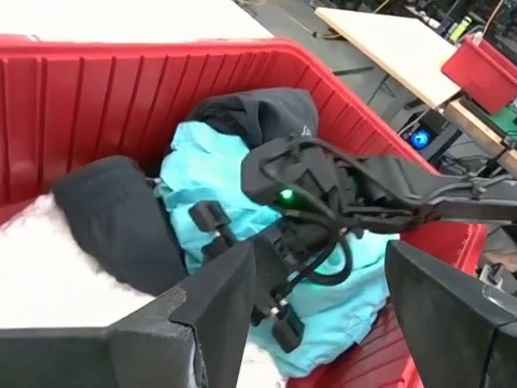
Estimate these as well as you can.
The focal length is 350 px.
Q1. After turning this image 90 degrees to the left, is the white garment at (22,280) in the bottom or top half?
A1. bottom

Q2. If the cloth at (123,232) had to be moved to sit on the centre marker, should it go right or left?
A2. right

